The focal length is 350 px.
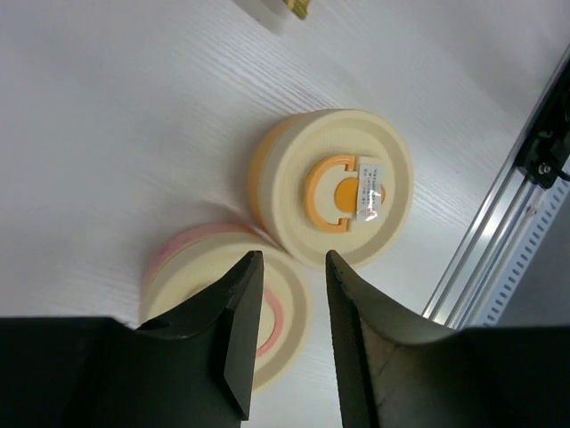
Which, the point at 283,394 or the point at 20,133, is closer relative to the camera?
the point at 20,133

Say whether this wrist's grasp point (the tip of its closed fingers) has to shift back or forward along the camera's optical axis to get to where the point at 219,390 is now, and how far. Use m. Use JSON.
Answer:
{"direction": "back", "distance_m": 0.073}

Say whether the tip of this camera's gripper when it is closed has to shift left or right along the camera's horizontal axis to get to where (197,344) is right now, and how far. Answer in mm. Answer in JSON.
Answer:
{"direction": "left", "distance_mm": 17}

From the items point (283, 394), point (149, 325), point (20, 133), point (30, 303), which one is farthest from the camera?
point (283, 394)

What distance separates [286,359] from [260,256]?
0.133 meters

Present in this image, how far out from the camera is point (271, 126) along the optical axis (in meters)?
0.274

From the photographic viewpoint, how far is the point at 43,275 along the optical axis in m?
0.233

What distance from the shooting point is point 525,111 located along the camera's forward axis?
1.278 feet

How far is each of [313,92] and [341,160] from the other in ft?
0.268

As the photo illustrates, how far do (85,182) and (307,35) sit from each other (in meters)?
0.195

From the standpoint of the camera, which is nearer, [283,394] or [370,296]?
[370,296]

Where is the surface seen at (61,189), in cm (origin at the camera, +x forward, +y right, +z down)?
(22.6, -15.0, -1.6)

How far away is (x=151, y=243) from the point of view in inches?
10.13

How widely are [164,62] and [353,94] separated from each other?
0.153 m

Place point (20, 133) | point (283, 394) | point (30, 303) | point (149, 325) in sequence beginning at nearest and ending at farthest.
1. point (149, 325)
2. point (20, 133)
3. point (30, 303)
4. point (283, 394)

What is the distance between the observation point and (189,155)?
0.833ft

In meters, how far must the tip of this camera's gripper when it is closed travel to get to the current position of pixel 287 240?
0.080

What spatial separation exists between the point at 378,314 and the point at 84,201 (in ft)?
0.732

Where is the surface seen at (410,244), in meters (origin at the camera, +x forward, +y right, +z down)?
(0.362, 0.126, 0.031)

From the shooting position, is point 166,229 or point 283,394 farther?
point 283,394

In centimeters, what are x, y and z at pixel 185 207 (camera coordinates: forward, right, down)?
(26.1, -7.8, -0.5)

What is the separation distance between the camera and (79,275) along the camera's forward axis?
242 mm

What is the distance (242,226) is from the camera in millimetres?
282

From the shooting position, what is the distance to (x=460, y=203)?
379 millimetres

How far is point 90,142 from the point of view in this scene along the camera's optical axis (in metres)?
0.227

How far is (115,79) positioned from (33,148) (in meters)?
0.067

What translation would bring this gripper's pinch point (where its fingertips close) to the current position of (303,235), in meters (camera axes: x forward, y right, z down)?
(0.091, 0.008, -0.005)
